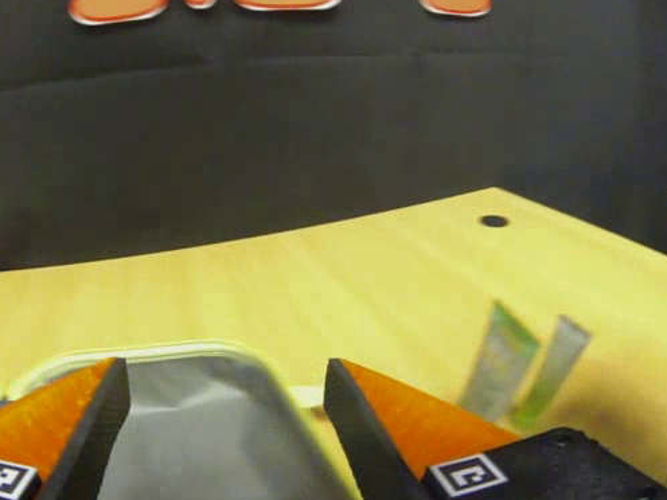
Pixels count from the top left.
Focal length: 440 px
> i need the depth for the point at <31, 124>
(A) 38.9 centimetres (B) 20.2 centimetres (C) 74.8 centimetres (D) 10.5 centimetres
B
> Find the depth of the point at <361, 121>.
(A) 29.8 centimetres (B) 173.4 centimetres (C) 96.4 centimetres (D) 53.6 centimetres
A
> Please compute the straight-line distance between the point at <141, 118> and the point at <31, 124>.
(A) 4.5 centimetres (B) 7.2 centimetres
B
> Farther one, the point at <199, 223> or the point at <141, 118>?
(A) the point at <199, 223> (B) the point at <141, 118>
A
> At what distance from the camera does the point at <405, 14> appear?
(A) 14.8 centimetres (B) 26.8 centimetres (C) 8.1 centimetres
B
